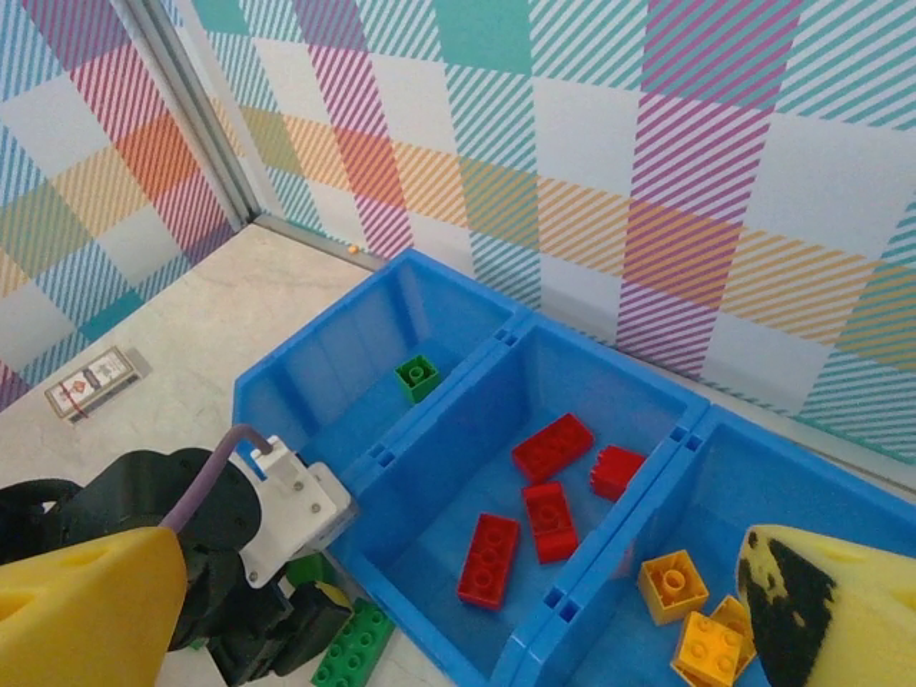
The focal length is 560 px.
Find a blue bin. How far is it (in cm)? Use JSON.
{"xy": [447, 473], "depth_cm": 45.2}
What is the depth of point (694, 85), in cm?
36.8
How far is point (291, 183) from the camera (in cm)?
76.6
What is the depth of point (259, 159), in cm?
77.2
